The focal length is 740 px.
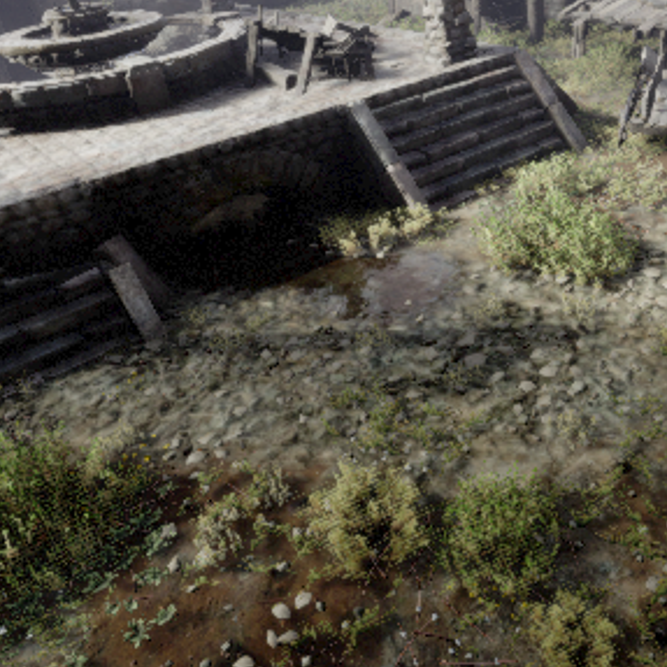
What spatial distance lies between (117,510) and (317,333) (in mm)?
3050

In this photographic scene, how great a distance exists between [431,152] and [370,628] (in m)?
7.92

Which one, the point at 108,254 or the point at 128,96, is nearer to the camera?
the point at 108,254

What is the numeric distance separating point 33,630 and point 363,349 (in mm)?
4042

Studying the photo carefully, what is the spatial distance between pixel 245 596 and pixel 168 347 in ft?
13.0

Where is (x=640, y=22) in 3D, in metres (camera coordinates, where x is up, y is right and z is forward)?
(7.15, 7.03, 15.63)

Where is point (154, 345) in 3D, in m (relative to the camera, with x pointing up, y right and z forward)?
(-0.09, -2.09, 9.47)

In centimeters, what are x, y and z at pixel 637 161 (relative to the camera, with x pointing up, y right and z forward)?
(296, 523, 1192)

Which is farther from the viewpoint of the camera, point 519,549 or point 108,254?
point 108,254

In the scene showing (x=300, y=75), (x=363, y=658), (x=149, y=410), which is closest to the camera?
(x=363, y=658)

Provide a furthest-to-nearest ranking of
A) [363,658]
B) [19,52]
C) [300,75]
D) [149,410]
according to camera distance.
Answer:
1. [19,52]
2. [300,75]
3. [149,410]
4. [363,658]

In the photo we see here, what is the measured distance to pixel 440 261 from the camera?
10094mm

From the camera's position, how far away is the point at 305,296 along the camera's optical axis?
9.90 meters

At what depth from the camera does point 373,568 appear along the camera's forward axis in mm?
6132

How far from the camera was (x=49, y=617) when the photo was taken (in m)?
6.37

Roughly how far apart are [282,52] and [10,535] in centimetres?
1149

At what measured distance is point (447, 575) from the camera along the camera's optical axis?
19.6 ft

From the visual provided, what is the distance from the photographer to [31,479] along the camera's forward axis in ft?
24.2

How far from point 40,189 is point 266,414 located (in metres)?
4.51

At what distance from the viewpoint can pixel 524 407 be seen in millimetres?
7302

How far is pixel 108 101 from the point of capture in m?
12.7

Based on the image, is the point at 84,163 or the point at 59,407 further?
the point at 84,163

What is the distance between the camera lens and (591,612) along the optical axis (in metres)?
5.47
